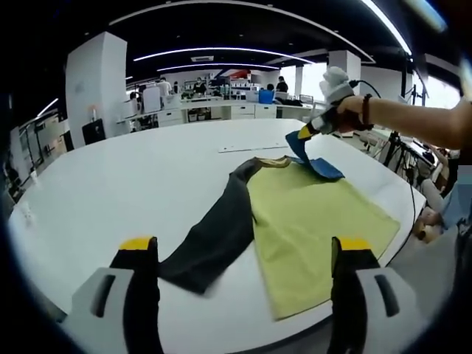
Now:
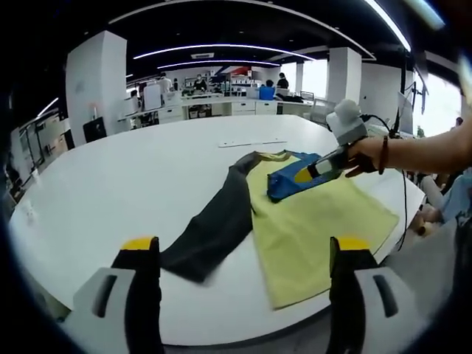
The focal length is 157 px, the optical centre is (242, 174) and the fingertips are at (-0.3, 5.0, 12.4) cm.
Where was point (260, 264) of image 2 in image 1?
[262, 274]
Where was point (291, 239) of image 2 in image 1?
[293, 248]
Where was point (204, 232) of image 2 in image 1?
[204, 242]
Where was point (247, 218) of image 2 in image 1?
[248, 228]
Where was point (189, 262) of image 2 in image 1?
[189, 273]
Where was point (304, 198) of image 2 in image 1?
[306, 205]
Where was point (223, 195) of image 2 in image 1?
[224, 204]
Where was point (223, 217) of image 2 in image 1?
[224, 226]
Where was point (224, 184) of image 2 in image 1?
[224, 192]
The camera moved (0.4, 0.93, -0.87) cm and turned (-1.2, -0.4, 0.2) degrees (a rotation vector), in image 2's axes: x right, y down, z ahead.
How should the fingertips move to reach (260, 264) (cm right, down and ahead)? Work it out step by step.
Same point in image 1: (262, 274)
Lens distortion: too large to triangulate
Depth ≈ 21.6 cm
Right of the camera ≈ 2.8 cm
Down from the camera ≈ 14.1 cm
Offset = (right, down, depth) - fingertips = (2.8, 14.1, 21.6) - (-0.3, 5.0, 12.4) = (3.1, 9.1, 9.2) cm
Would the fingertips close on that exact spot? no
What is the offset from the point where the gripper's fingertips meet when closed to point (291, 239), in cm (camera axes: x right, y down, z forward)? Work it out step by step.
Same point in image 1: (293, 248)
Lens distortion: too large to triangulate
Depth ≈ 24.5 cm
Right of the camera ≈ 8.5 cm
Down from the camera ≈ 11.2 cm
Offset = (right, down, depth) - fingertips = (8.5, 11.2, 24.5) - (-0.3, 5.0, 12.4) = (8.8, 6.2, 12.1) cm
Would the fingertips close on that exact spot? no
